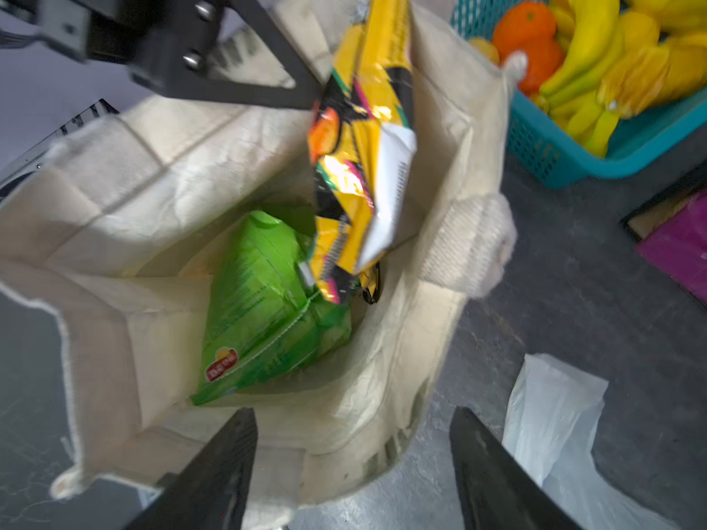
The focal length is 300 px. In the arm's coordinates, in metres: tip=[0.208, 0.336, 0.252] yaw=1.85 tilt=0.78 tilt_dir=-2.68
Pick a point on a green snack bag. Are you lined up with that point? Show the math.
Green snack bag: at (263, 312)
Where the gripper would land if it went straight down: (371, 394)
Gap right in the picture ~ -0.083 m
Gap up in the picture ~ 0.048 m
Picture right, in the arm's axes = (cos(yaw), sin(yaw)) = (cos(1.85), sin(1.85)) = (-0.276, 0.961)
Picture up, in the arm's axes = (-sin(yaw), cos(yaw)) = (-0.961, -0.276)
Move = gap right * picture right + gap up * picture up = -0.083 * (-0.276, 0.961) + 0.048 * (-0.961, -0.276) = (-0.023, -0.093) m
Target = tip + move = (0.208, 0.336) + (-0.023, -0.093) = (0.185, 0.243) m
Distance to move = sqrt((-0.023)**2 + (-0.093)**2) = 0.096 m
Lined up (within 0.02 m)? 0.096 >= 0.02, so no
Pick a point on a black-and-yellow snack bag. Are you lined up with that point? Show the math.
Black-and-yellow snack bag: at (360, 151)
Where the gripper would land if it went straight down: (371, 394)
Gap right in the picture ~ 0.003 m
Gap up in the picture ~ 0.102 m
Picture right, in the arm's axes = (cos(yaw), sin(yaw)) = (cos(1.85), sin(1.85)) = (-0.276, 0.961)
Picture up, in the arm's axes = (-sin(yaw), cos(yaw)) = (-0.961, -0.276)
Move = gap right * picture right + gap up * picture up = 0.003 * (-0.276, 0.961) + 0.102 * (-0.961, -0.276) = (-0.099, -0.025) m
Target = tip + move = (0.208, 0.336) + (-0.099, -0.025) = (0.109, 0.311) m
Distance to move = sqrt((-0.099)**2 + (-0.025)**2) = 0.102 m
Lined up (within 0.02 m)? 0.102 >= 0.02, so no
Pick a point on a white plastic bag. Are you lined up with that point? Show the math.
White plastic bag: at (552, 413)
Where the gripper would land if it went straight down: (371, 394)
Gap right in the picture ~ 0.141 m
Gap up in the picture ~ -0.029 m
Picture right, in the arm's axes = (cos(yaw), sin(yaw)) = (cos(1.85), sin(1.85)) = (-0.276, 0.961)
Picture up, in the arm's axes = (-sin(yaw), cos(yaw)) = (-0.961, -0.276)
Move = gap right * picture right + gap up * picture up = 0.141 * (-0.276, 0.961) + (-0.029) * (-0.961, -0.276) = (-0.011, 0.144) m
Target = tip + move = (0.208, 0.336) + (-0.011, 0.144) = (0.197, 0.480) m
Distance to move = sqrt((-0.011)**2 + 0.144**2) = 0.144 m
Lined up (within 0.02 m)? 0.144 >= 0.02, so no
